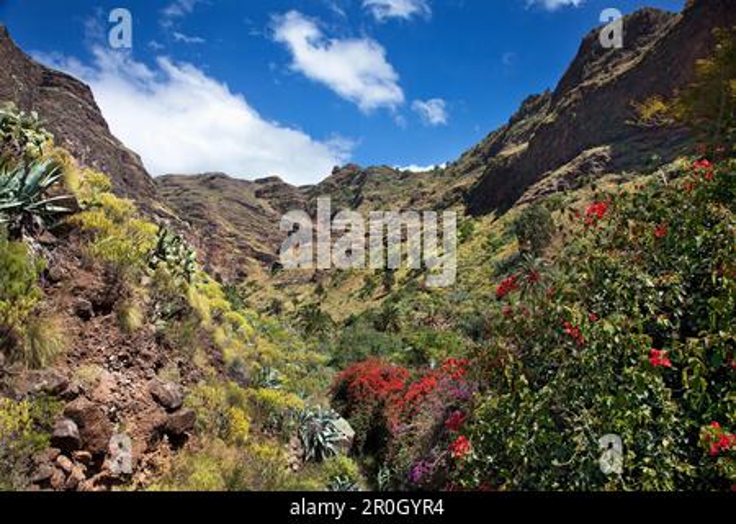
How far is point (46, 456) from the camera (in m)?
4.711
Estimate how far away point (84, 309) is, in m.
6.316
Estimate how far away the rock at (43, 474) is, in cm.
456.8
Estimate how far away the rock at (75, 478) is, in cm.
491.0
